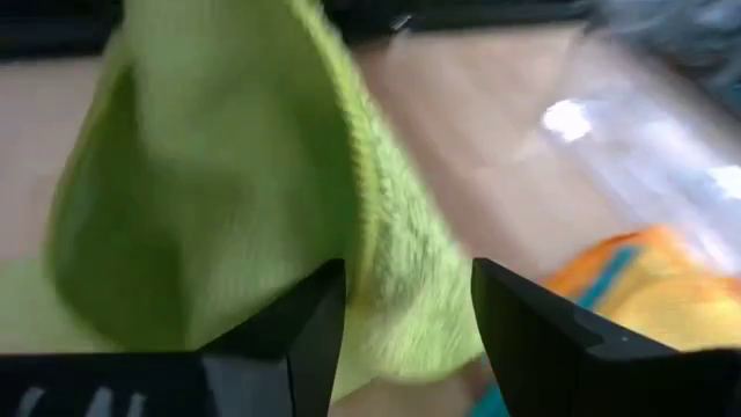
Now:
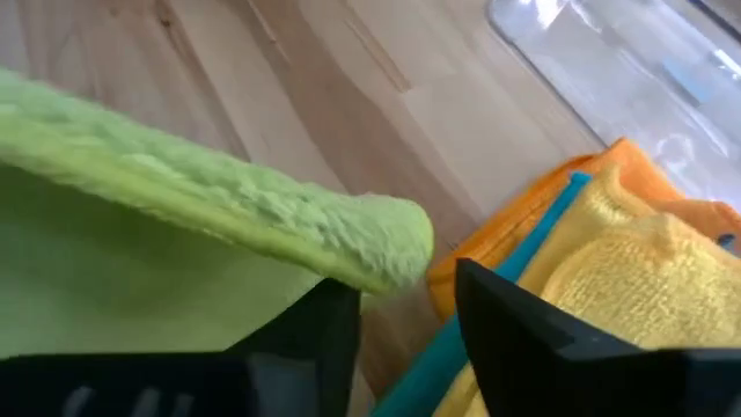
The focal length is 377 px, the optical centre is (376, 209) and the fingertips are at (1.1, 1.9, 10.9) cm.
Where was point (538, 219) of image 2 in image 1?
[592, 278]
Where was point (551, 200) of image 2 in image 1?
[602, 264]
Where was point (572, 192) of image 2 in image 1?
[623, 258]
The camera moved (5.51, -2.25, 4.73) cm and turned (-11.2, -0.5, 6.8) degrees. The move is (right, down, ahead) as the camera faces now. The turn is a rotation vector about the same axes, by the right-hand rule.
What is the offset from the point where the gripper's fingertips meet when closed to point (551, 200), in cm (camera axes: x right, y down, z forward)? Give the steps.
Same point in image 1: (602, 264)
Lens distortion: small
Corrected for the turn = (602, 264) rotated by (11.2, 0.5, -6.8) degrees = (607, 163)
Disparity in x = 607 − 551 = 56 px
Pixels from centre = 607 − 376 = 231 px
Depth = (focal length × move right − pixels from centre × move ahead) ÷ disparity = (377 × 5.51 − 231 × 4.73) ÷ 56 = (2077.27 − 1092.63) ÷ 56 = 984.64 ÷ 56 = 17.6 cm
Right of the camera = (x − centre x) × depth ÷ focal length = (551 − 376) × 17.6 ÷ 377 = 8.2 cm
Down from the camera = (y − centre y) × depth ÷ focal length = (200 − 209) × 17.6 ÷ 377 = -0.4 cm
Offset = (right, down, depth) − fingertips = (8.2, -0.4, 17.6) − (1.1, 1.9, 10.9) = (7.1, -2.3, 6.7) cm
Is that point where the fingertips would close? no
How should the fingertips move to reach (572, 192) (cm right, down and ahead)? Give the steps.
Same point in image 1: (623, 258)
Lens distortion: small
Corrected for the turn = (623, 258) rotated by (11.2, 0.5, -6.8) degrees = (628, 154)
Disparity in x = 628 − 572 = 56 px
Pixels from centre = 628 − 376 = 252 px
Depth = (focal length × move right − pixels from centre × move ahead) ÷ disparity = (377 × 5.51 − 252 × 4.73) ÷ 56 = (2077.27 − 1191.96) ÷ 56 = 885.31 ÷ 56 = 15.8 cm
Right of the camera = (x − centre x) × depth ÷ focal length = (572 − 376) × 15.8 ÷ 377 = 8.2 cm
Down from the camera = (y − centre y) × depth ÷ focal length = (192 − 209) × 15.8 ÷ 377 = -0.7 cm
Offset = (right, down, depth) − fingertips = (8.2, -0.7, 15.8) − (1.1, 1.9, 10.9) = (7.1, -2.6, 4.9) cm
Is that point where the fingertips would close? no
